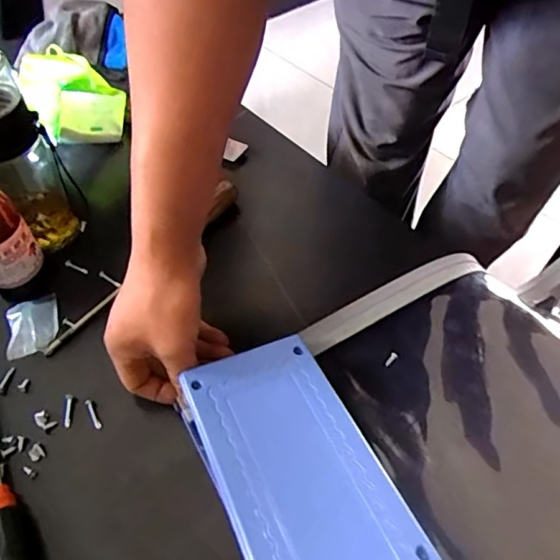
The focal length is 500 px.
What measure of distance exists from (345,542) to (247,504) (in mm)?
59

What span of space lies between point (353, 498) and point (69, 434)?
225 mm

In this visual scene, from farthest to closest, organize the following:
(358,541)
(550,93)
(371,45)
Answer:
(371,45) > (550,93) > (358,541)

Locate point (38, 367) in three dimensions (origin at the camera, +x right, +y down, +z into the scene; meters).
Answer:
(-0.209, 0.075, 0.418)

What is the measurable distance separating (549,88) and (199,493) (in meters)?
0.475

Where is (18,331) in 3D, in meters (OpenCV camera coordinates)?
(-0.234, 0.047, 0.430)

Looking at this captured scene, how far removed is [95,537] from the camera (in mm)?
350

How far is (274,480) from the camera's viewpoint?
1.024 feet

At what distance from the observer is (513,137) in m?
0.529

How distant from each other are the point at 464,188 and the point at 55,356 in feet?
1.676

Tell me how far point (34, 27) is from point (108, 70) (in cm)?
15.5

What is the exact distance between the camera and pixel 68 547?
1.130 feet

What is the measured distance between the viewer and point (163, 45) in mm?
295

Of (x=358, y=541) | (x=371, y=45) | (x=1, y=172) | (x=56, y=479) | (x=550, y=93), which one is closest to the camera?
(x=358, y=541)

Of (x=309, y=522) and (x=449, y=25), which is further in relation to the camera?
(x=449, y=25)

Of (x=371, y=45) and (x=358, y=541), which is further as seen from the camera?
(x=371, y=45)

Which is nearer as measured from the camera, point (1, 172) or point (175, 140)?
point (175, 140)

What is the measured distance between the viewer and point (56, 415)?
39.8 cm

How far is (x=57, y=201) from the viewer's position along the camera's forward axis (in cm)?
50.3

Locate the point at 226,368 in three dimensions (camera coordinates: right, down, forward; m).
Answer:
(-0.040, 0.065, 0.373)

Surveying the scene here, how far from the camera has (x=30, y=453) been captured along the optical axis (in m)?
0.374

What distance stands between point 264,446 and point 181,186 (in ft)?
0.592

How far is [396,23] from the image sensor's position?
0.524m
